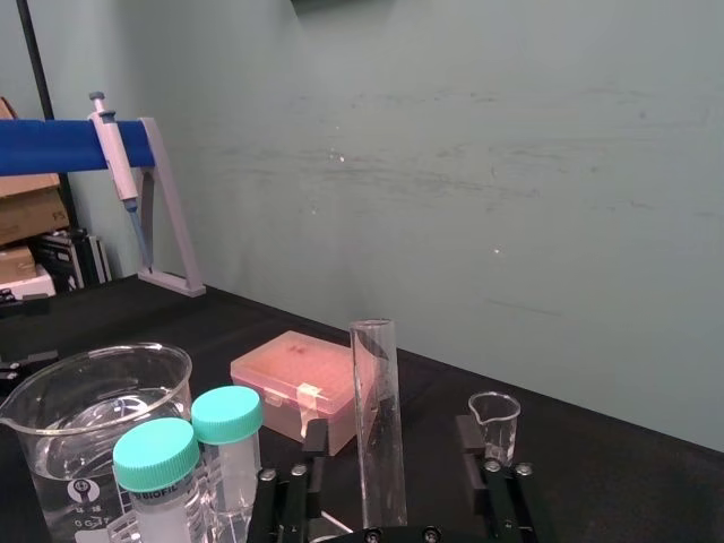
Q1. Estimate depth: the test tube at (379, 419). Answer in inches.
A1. 6.6 inches.

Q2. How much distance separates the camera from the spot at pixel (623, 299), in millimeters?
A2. I'd say 635 millimeters.

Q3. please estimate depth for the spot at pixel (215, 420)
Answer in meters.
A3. Somewhere near 0.214 meters.

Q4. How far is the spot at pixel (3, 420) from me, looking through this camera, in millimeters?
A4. Roughly 223 millimeters.

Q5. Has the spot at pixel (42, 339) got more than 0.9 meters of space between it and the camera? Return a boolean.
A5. False

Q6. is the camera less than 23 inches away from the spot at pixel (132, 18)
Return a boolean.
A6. False

